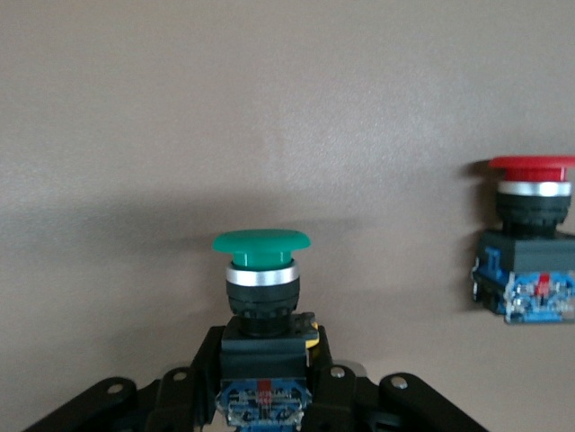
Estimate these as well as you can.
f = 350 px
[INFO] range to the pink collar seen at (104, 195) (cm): Pink collar not visible
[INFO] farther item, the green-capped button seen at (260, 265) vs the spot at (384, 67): spot at (384, 67)
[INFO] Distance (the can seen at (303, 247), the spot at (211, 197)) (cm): No can visible
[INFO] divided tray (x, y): Not found
